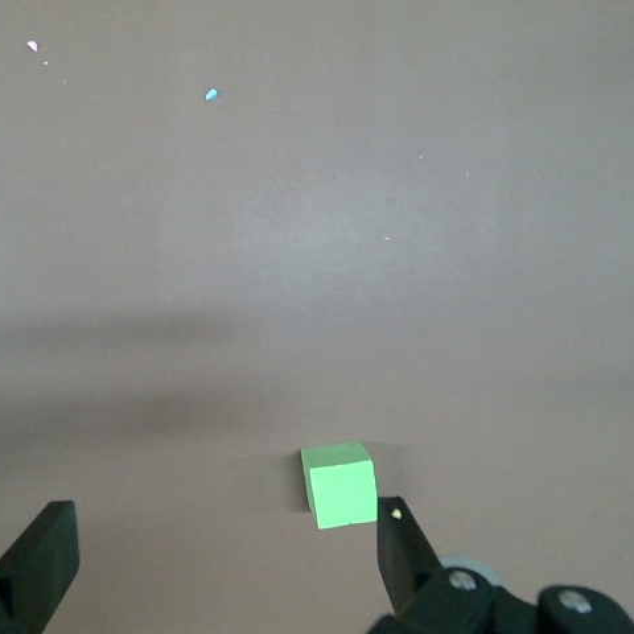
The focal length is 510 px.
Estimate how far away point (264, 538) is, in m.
0.53
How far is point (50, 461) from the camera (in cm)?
52.0
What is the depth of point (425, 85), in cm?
49.7
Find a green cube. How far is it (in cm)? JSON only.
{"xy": [336, 469], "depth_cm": 47.2}
